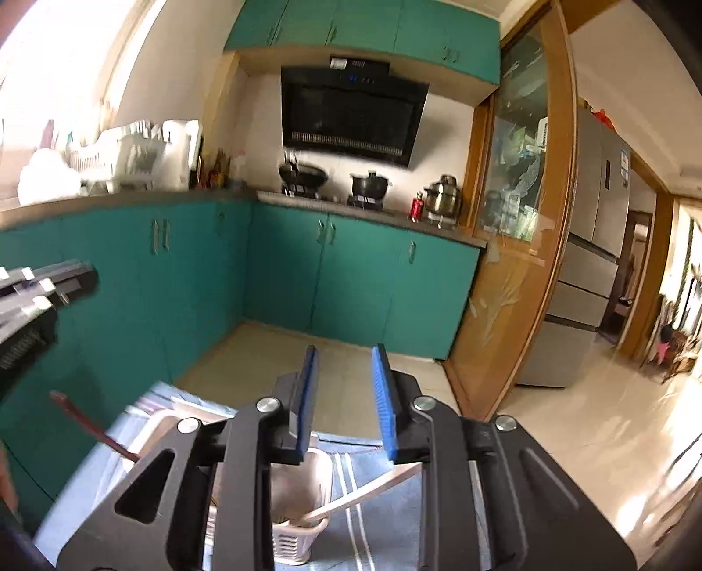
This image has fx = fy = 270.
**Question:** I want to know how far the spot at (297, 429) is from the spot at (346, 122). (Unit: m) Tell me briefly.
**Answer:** The spot at (346, 122) lies at a distance from the spot at (297, 429) of about 1.802 metres.

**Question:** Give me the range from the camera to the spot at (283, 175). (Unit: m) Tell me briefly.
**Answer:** In camera coordinates, the spot at (283, 175) has a depth of 1.501 metres.

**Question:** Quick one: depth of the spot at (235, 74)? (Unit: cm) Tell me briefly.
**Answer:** The spot at (235, 74) lies at roughly 129.9 centimetres from the camera.

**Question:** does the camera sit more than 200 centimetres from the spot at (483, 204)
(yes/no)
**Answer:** No.

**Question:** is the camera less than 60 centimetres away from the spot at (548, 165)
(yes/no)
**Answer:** No.

